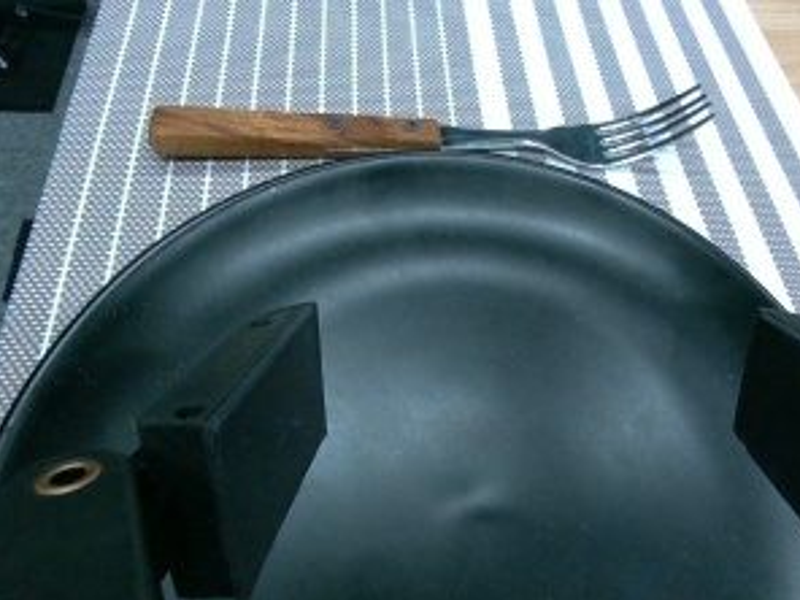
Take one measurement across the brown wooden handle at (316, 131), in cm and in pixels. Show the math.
Real size ≈ 9.6 cm
Endpoints: (152, 131), (439, 131)
Size in the image = 439 - 152 = 287 px
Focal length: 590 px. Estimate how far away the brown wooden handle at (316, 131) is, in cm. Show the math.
Depth = focal length · real size / size in the image = 590 · 9.6 / 287 = 19.7 cm
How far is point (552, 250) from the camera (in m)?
0.191
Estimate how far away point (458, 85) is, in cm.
24.3
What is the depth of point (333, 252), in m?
0.181
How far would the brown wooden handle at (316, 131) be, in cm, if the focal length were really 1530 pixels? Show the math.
Depth = focal length · real size / size in the image = 1530 · 9.6 / 287 = 51.2 cm
